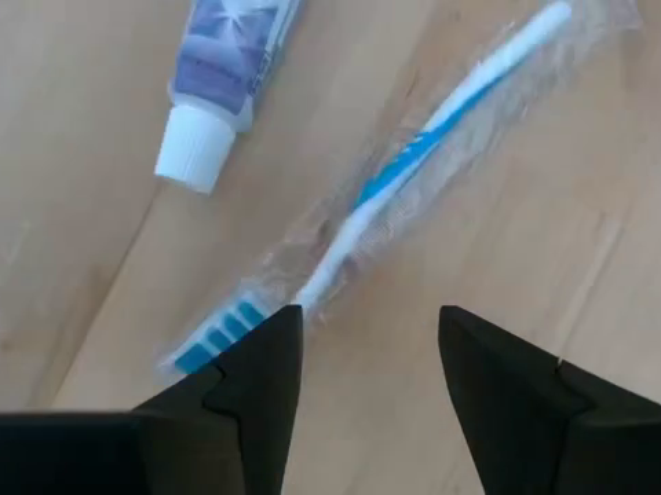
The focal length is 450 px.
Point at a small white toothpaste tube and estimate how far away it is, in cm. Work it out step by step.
Pixel: (219, 83)
Opposite edges: (175, 66), (255, 98)
Size in the image = √((255 - 175)² + (98 - 66)²) = 86 px
Physical size ≈ 2.1 cm
Depth = focal length × physical size / size in the image = 450 × 2.1 / 86 = 11.0 cm
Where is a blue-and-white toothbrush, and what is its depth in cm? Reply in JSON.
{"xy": [412, 151], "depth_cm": 13.7}
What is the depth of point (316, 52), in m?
0.13
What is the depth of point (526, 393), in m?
0.07
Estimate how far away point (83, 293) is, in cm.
12.8
